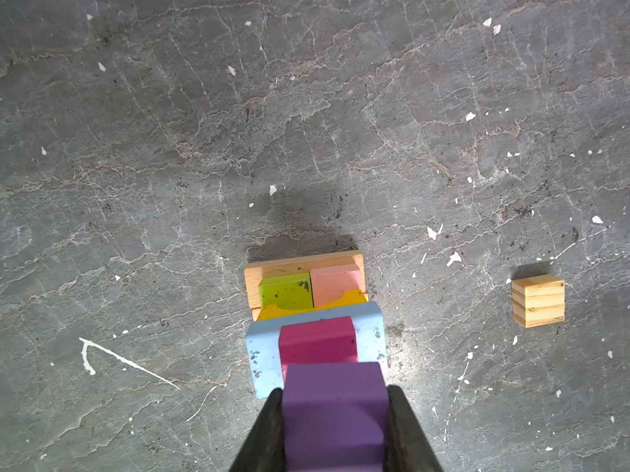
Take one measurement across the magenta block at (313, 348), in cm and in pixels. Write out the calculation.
Real size ≈ 2.9 cm
Endpoints: (279, 354), (356, 342)
Size in pixels = sqrt((356 - 279)^2 + (354 - 342)^2) = 78 px
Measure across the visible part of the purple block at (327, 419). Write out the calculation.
Real size ≈ 2.8 cm
Endpoints: (284, 421), (386, 418)
Size in pixels = sqrt((386 - 284)^2 + (421 - 418)^2) = 102 px
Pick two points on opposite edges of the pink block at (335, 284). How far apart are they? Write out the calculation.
Real size ≈ 2.8 cm
Endpoints: (312, 288), (360, 281)
Size in pixels = sqrt((360 - 312)^2 + (288 - 281)^2) = 49 px
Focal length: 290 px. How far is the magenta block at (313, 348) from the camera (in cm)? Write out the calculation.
Depth = focal length * real size / size in pixels = 290 * 2.9 / 78 = 10.8 cm
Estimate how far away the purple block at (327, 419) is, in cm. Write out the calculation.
Depth = focal length * real size / size in pixels = 290 * 2.8 / 102 = 8.0 cm
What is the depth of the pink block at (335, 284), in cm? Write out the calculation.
Depth = focal length * real size / size in pixels = 290 * 2.8 / 49 = 16.6 cm
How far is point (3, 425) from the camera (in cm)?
19.2
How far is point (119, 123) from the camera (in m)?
0.171
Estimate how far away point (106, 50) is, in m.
0.165
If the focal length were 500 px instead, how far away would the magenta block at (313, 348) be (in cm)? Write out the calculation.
Depth = focal length * real size / size in pixels = 500 * 2.9 / 78 = 18.6 cm
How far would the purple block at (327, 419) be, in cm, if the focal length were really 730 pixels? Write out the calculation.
Depth = focal length * real size / size in pixels = 730 * 2.8 / 102 = 20.0 cm
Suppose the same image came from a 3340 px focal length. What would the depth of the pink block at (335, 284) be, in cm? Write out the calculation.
Depth = focal length * real size / size in pixels = 3340 * 2.8 / 49 = 190.9 cm
